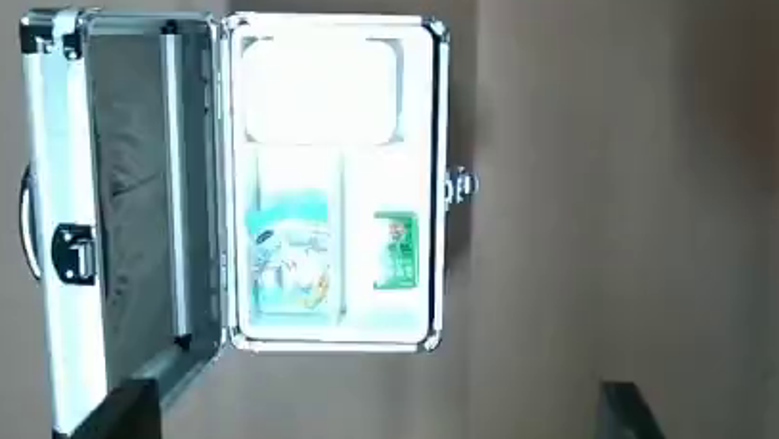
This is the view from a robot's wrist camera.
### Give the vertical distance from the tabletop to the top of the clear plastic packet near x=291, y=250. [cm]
around 9.5 centimeters

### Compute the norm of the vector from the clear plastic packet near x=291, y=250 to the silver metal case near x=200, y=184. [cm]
around 8.7 centimeters

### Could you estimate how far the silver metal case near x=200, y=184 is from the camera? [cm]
around 54.0 centimeters

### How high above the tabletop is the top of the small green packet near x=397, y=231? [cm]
around 10.2 centimeters

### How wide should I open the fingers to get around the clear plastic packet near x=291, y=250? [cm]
around 6.2 centimeters

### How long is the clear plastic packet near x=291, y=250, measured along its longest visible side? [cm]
around 9.3 centimeters

